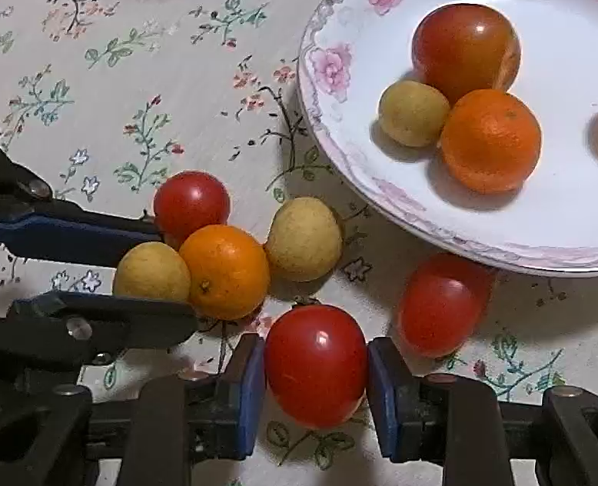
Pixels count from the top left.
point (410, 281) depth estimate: 179 millimetres.
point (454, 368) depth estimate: 179 millimetres.
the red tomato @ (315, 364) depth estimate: 139 millimetres.
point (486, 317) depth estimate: 186 millimetres.
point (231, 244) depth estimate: 184 millimetres.
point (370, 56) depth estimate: 231 millimetres.
